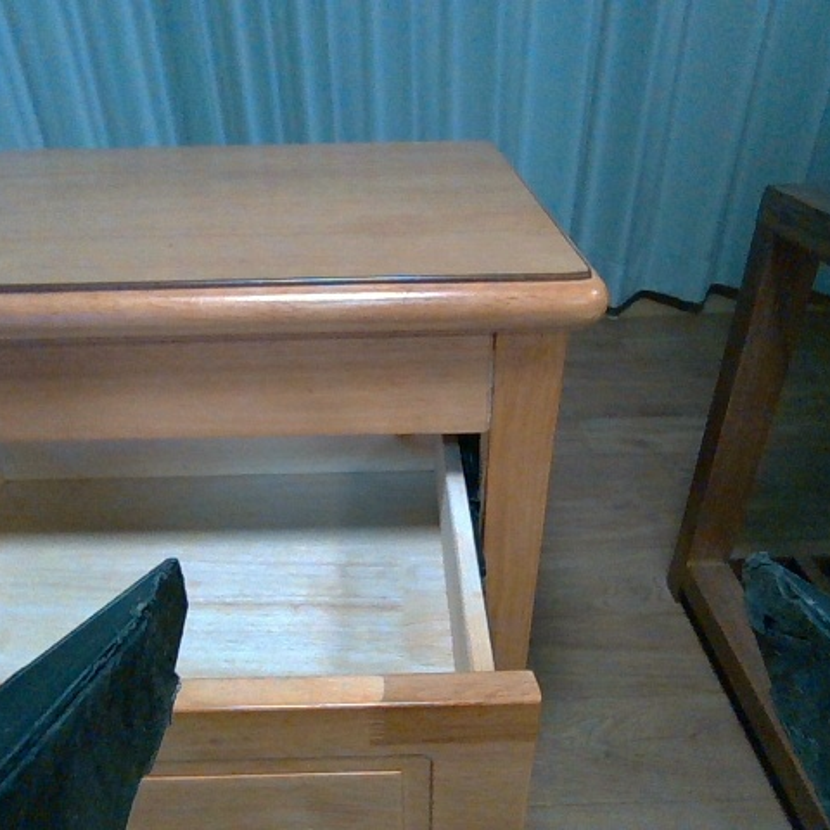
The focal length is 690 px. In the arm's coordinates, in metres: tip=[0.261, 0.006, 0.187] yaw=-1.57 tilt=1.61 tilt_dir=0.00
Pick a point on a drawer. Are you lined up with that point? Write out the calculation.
Drawer: at (346, 701)
Going straight down, the gripper lands at: (450, 752)
Gap right in the picture ~ -0.030 m
Gap up in the picture ~ 0.087 m
Picture right, in the arm's axes = (cos(yaw), sin(yaw)) = (cos(-1.57), sin(-1.57)) = (0.001, -1.000)
Picture up, in the arm's axes = (-sin(yaw), cos(yaw)) = (1.000, 0.001)
Move = gap right * picture right + gap up * picture up = -0.030 * (0.001, -1.000) + 0.087 * (1.000, 0.001) = (0.087, 0.030) m
Target = tip + move = (0.261, 0.006) + (0.087, 0.030) = (0.348, 0.036) m
Distance to move = sqrt(0.087**2 + 0.030**2) = 0.092 m
Lined up (within 0.02 m)? 0.092 >= 0.02, so no
